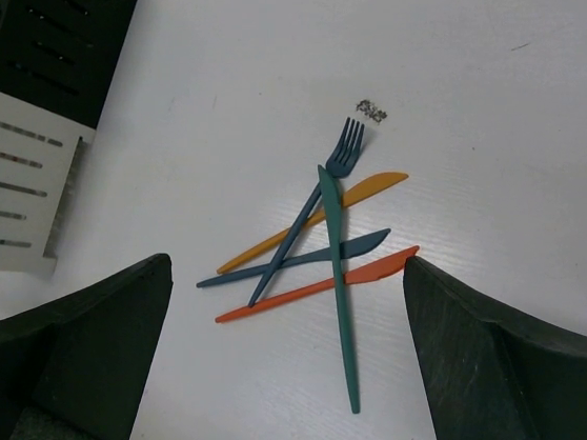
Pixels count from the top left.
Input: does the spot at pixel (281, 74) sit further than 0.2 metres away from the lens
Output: Yes.
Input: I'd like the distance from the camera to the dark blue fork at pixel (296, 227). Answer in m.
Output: Roughly 0.340 metres.
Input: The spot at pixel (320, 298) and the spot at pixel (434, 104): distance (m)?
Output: Roughly 0.174 metres.
